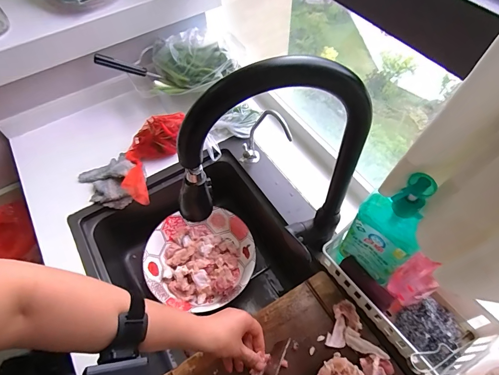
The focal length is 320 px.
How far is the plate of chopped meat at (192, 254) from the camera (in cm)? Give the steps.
Edges: (142, 258), (256, 258)
Real size ≈ 28.1 cm
Size in the image = 256 - 142 = 114 px
Distance from the camera = focal length · real size / size in the image = 320 · 28.1 / 114 = 78.9 cm
